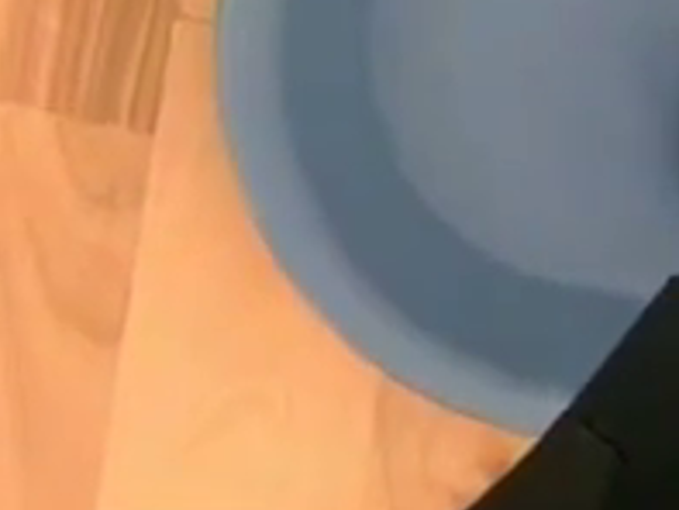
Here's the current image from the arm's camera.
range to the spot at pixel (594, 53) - 19.3 centimeters
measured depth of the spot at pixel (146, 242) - 21.4 centimeters
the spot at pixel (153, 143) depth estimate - 20.8 centimeters
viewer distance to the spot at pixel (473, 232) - 20.6 centimeters
